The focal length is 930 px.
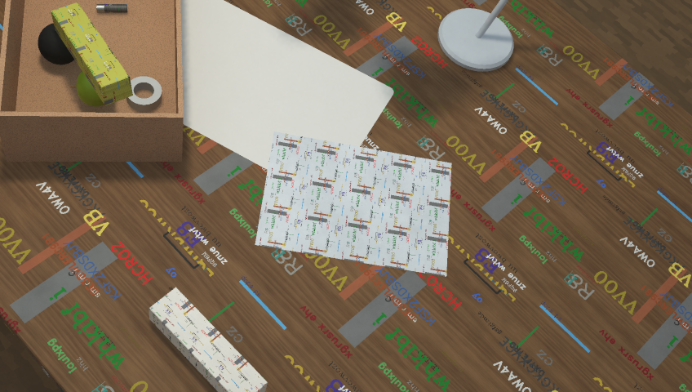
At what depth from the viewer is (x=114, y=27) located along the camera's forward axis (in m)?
1.562

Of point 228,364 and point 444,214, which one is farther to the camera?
point 444,214

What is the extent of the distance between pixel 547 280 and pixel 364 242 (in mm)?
295

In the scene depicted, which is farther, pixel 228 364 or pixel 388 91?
pixel 388 91

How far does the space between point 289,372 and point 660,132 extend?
2.647ft

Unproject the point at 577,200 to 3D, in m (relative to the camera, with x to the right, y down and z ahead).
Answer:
(0.384, 0.007, 1.547)

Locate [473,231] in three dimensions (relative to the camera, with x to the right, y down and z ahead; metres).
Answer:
(0.203, 0.056, 1.483)

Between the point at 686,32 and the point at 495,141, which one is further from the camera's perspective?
the point at 686,32

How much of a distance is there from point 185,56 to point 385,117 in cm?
34.9

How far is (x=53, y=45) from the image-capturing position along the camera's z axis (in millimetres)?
1454

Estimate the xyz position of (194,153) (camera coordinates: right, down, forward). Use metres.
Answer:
(-0.238, -0.067, 1.469)

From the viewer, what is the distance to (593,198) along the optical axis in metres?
1.555

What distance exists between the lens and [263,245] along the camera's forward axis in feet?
4.614

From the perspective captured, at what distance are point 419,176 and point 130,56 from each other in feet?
1.684

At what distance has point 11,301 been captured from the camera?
129.7 centimetres

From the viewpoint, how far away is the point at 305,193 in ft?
4.805

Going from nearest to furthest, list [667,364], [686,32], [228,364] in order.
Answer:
[228,364], [667,364], [686,32]

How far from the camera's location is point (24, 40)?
1.518 metres

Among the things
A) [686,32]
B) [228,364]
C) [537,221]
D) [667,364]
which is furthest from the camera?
[686,32]

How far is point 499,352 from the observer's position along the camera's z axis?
138.4 cm

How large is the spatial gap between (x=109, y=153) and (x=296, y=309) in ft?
1.216

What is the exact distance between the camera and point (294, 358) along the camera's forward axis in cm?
132.5

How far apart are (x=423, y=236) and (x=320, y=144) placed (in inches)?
8.87
